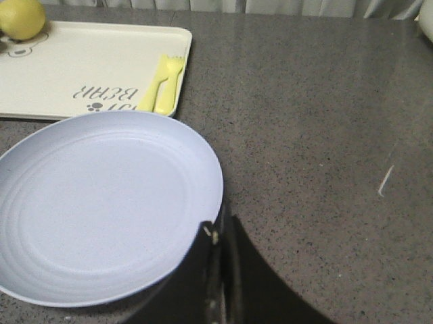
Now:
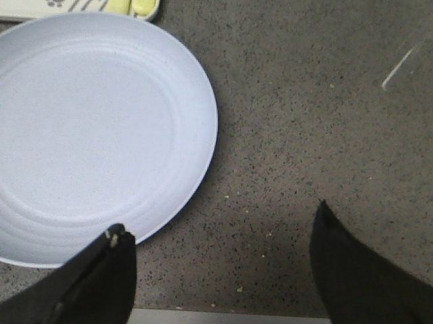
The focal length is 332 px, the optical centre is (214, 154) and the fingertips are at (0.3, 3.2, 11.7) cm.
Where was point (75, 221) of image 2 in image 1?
[91, 274]
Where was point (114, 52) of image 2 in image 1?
[138, 140]
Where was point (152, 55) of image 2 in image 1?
[170, 142]
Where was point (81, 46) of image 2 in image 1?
[112, 136]
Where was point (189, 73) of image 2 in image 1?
[200, 155]
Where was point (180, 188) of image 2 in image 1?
[189, 245]
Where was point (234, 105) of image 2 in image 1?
[237, 179]
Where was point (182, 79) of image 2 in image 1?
[194, 158]
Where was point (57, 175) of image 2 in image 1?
[80, 235]
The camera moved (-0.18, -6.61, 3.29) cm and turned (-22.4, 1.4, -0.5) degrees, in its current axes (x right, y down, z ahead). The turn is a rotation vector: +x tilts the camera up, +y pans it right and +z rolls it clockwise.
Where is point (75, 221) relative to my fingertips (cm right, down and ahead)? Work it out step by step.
Same point in image 1: (91, 274)
Lens distortion: small
Without the rotation = (91, 274) rotated by (22.4, -1.4, 0.5) degrees = (89, 139)
Shift in y = 139 - 221 = -82 px
Pixels from centre = 139 - 154 = -15 px
Depth = (focal length * move down - pixels from centre * move ahead) / shift = (332 * (-6.61) - (-15) * 3.29) / (-82) = (-2194.52 - (-49.35)) / (-82) = -2145.17 / (-82) = 26.2 cm
Right of the camera = (x - centre x) * depth / focal length = (75 - 214) * 26.2 / 332 = -11.0 cm
Down from the camera = (y - centre y) * depth / focal length = (221 - 154) * 26.2 / 332 = 5.3 cm
From the fingertips = (right, down, depth) - fingertips = (-11.0, 5.3, 26.2) - (0.3, 3.2, 11.7) = (-11.3, 2.1, 14.5) cm
Between the fingers? no
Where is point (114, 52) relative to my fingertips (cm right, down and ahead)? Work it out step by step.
Same point in image 1: (138, 140)
Lens distortion: small
Without the rotation = (138, 140) rotated by (22.4, -1.4, 0.5) degrees = (122, -1)
Shift in y = -1 - 52 = -53 px
Pixels from centre = -1 - 154 = -155 px
Depth = (focal length * move down - pixels from centre * move ahead) / shift = (332 * (-6.61) - (-155) * 3.29) / (-53) = (-2194.52 - (-509.95)) / (-53) = -1684.57 / (-53) = 31.8 cm
Right of the camera = (x - centre x) * depth / focal length = (114 - 214) * 31.8 / 332 = -9.6 cm
Down from the camera = (y - centre y) * depth / focal length = (52 - 154) * 31.8 / 332 = -9.8 cm
From the fingertips = (right, down, depth) - fingertips = (-9.6, -9.8, 31.8) - (0.3, 3.2, 11.7) = (-9.9, -13.0, 20.1) cm
Between the fingers? no
